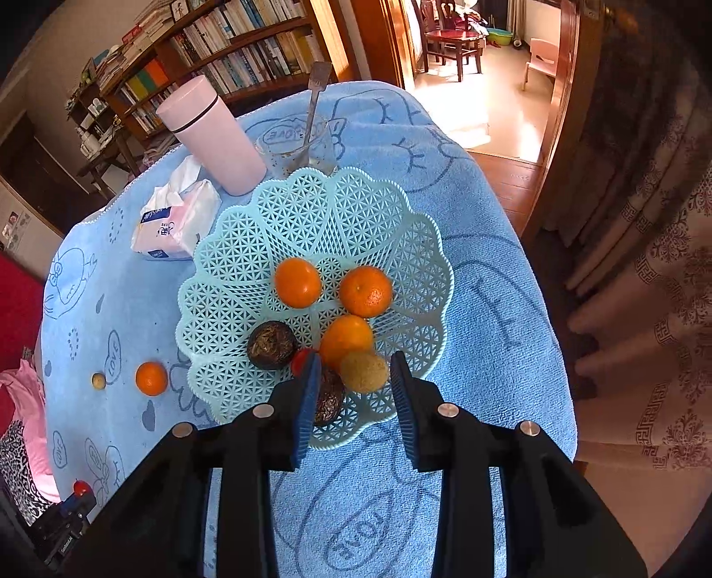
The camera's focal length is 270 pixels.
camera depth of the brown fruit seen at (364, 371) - 6.4 inches.
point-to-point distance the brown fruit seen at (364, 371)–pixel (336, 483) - 3.9 inches.
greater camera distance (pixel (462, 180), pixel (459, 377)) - Pixel (462, 180).
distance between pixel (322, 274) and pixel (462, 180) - 6.2 inches.
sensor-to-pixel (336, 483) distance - 6.8 inches.
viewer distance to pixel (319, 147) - 9.1 inches.
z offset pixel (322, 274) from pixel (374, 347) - 1.6 inches.
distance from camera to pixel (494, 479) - 5.2 inches.
